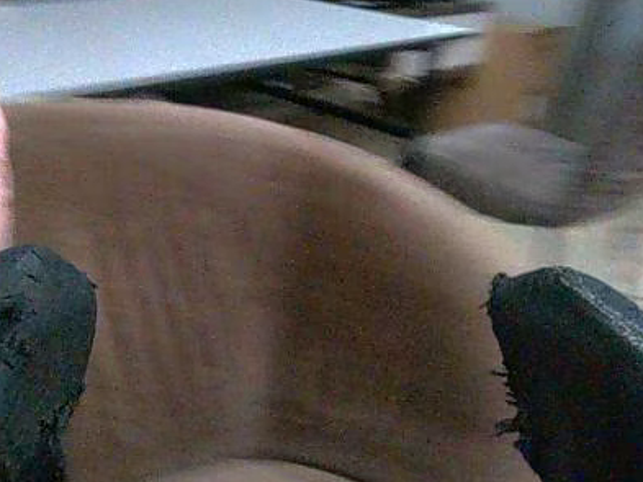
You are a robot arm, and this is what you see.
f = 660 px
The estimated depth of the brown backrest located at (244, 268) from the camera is 67.6cm.
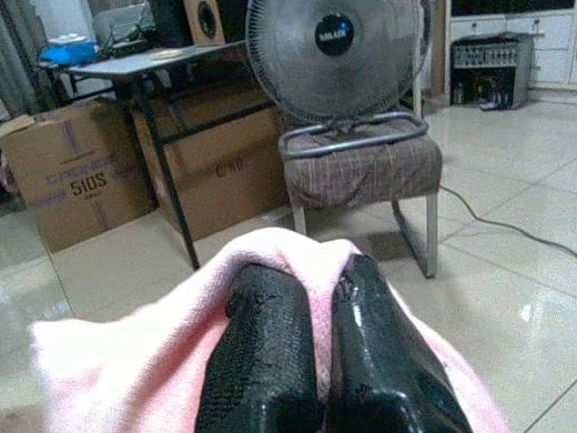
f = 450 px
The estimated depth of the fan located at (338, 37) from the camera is 112.1cm.
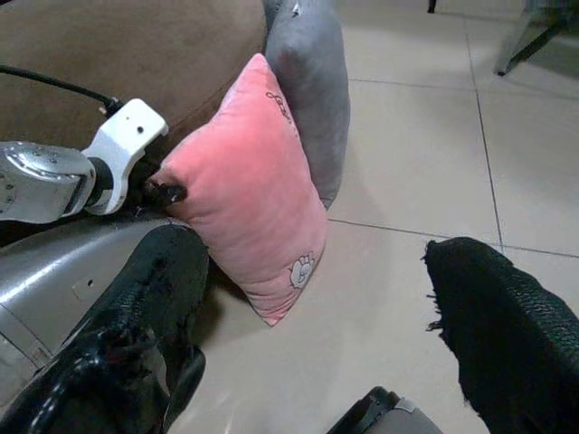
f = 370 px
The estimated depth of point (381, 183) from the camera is 86.6cm.
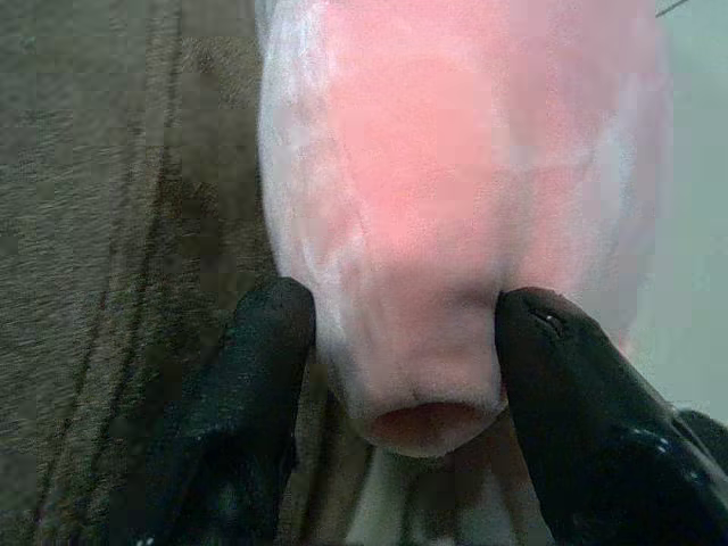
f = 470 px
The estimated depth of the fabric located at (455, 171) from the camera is 9.3cm.
